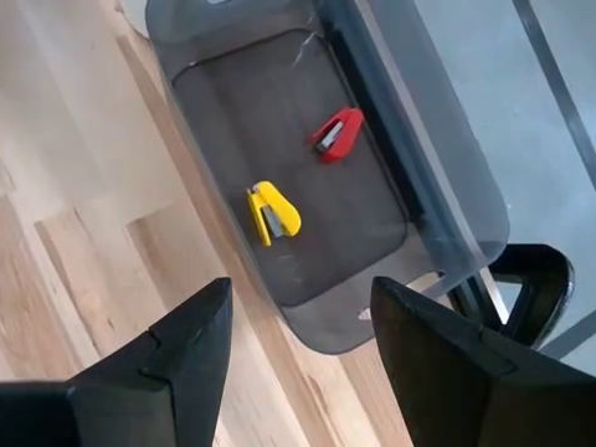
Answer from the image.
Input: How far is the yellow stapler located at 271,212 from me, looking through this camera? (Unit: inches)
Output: 9.8 in
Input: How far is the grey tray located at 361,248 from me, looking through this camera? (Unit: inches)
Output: 11.3 in
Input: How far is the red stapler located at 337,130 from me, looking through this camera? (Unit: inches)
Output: 10.6 in
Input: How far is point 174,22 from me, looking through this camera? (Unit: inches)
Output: 8.5 in
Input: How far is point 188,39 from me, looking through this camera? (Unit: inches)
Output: 9.9 in
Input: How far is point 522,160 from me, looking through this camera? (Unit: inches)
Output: 57.8 in
